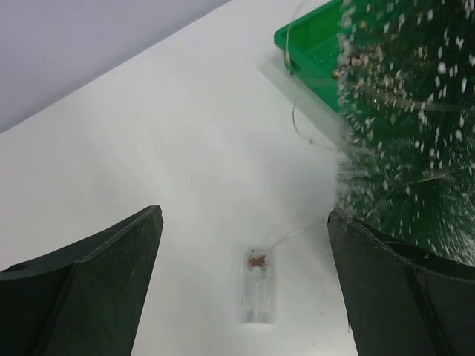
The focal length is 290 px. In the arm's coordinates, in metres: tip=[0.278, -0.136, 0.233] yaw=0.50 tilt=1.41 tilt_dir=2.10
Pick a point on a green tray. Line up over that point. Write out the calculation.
Green tray: pixel (314, 47)
Going straight down, the gripper lands at: (275, 290)
Gap right in the picture ≈ 0.089 m
Gap up in the picture ≈ 0.388 m
Picture right, in the arm's axes = (cos(yaw), sin(yaw)) = (cos(0.50), sin(0.50)) = (0.878, 0.479)
Picture up, in the arm's axes = (-sin(yaw), cos(yaw)) = (-0.479, 0.878)
Move = gap right × picture right + gap up × picture up = 0.089 × (0.878, 0.479) + 0.388 × (-0.479, 0.878) = (-0.108, 0.383) m
Goal = tip + move = (0.278, -0.136) + (-0.108, 0.383) = (0.170, 0.247) m
Length of the move = √((-0.108)² + 0.383²) = 0.398 m
Already lined up (within 0.02 m)? 0.398 ≥ 0.02, so no
